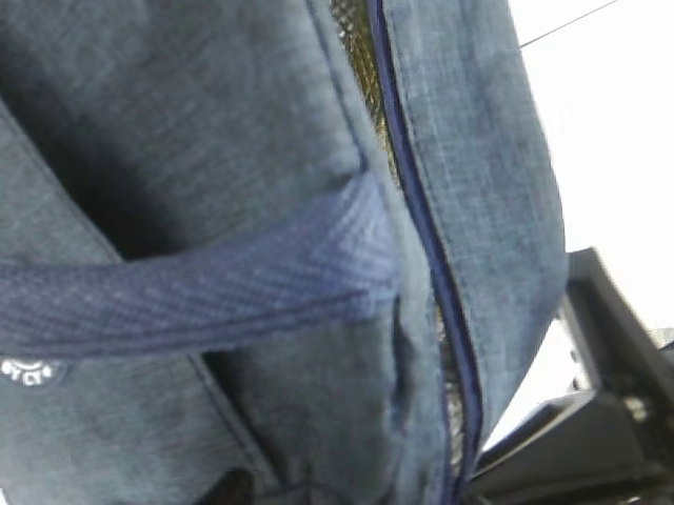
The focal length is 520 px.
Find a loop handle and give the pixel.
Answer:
(210,278)

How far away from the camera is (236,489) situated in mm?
118
